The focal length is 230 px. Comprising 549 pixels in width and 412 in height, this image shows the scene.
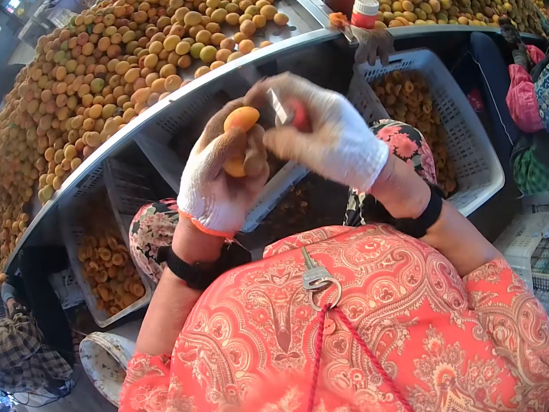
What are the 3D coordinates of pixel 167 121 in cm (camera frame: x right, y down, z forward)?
(-41.4, -32.4, 79.3)

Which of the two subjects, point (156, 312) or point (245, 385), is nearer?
point (245, 385)

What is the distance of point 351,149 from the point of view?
7.31 inches

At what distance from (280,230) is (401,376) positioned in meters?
0.665

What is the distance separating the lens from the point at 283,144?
0.202 metres

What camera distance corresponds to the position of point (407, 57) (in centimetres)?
56.2

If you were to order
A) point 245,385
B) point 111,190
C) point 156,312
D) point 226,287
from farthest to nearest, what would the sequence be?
point 111,190, point 156,312, point 226,287, point 245,385

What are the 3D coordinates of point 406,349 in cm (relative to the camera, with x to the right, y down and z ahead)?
(9.4, 10.4, 12.5)

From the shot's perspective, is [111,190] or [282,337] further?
[111,190]

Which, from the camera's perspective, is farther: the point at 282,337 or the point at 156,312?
the point at 156,312

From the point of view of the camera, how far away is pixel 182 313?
23.2 cm

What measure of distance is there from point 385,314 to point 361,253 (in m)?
0.063

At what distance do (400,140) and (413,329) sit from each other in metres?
0.287

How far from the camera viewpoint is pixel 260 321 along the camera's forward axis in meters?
0.173

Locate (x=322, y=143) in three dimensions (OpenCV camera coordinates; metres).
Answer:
(0.040, -0.052, 0.187)

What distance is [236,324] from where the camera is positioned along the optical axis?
6.87 inches

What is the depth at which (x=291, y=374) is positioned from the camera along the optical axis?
13.6 cm

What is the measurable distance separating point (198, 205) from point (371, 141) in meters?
0.176

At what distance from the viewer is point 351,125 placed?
0.186 metres

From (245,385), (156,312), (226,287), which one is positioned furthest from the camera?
(156,312)

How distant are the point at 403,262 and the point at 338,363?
0.100 m

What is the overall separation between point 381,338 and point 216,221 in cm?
18.8

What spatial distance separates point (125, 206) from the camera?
26.17 inches
